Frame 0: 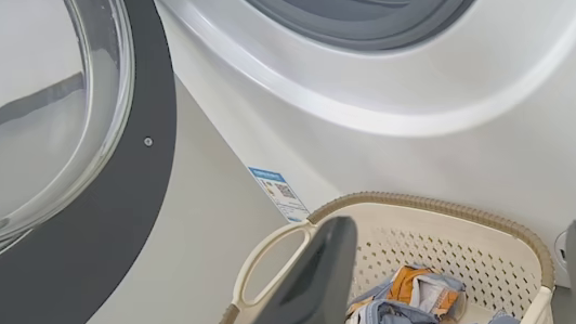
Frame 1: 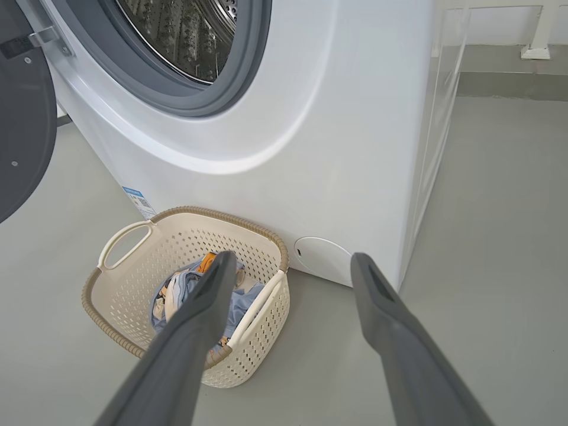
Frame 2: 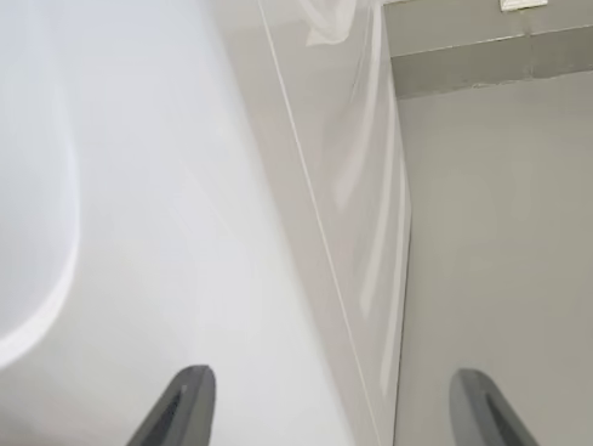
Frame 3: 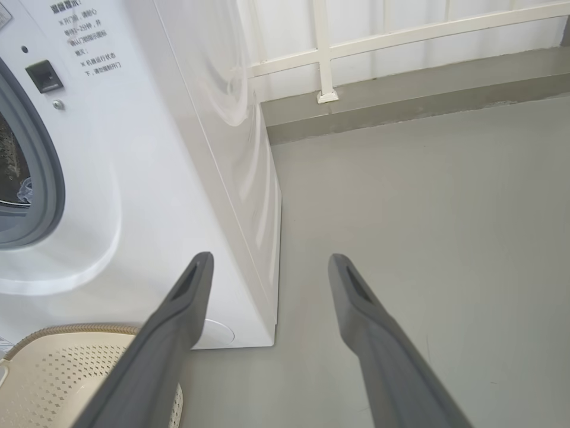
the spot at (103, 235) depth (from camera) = 31.2 centimetres
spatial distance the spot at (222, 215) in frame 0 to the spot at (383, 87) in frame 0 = 49.6 centimetres
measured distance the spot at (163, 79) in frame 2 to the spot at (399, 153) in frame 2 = 44.4 centimetres
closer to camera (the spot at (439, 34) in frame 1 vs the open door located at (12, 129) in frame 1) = The spot at (439, 34) in frame 1
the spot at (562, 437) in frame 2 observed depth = 45.5 centimetres
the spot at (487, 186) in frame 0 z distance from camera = 43.2 centimetres
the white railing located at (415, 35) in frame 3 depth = 88.7 centimetres
